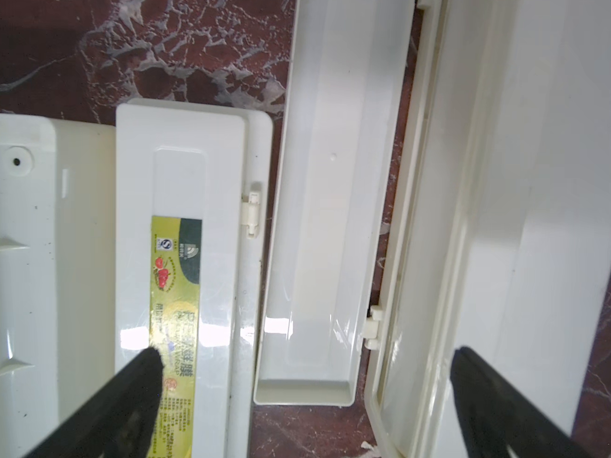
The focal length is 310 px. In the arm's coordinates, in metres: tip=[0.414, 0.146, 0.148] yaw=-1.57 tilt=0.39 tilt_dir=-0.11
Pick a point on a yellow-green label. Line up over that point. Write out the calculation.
Yellow-green label: at (175, 233)
Going straight down, the gripper lands at: (298, 246)
Error right in the picture ≈ -0.076 m
Error up in the picture ≈ 0.015 m
Picture right, in the arm's axes = (cos(yaw), sin(yaw)) = (cos(-1.57), sin(-1.57)) = (0.001, -1.000)
Picture up, in the arm's axes = (-sin(yaw), cos(yaw)) = (1.000, 0.001)
Move = error right × picture right + error up × picture up = -0.076 × (0.001, -1.000) + 0.015 × (1.000, 0.001) = (0.015, 0.076) m
New position = tip + move = (0.414, 0.146) + (0.015, 0.076) = (0.429, 0.222) m
Distance to move = √(0.015² + 0.076²) = 0.077 m
Lined up before moving (within 0.02 m)? 0.077 ≥ 0.02, so no
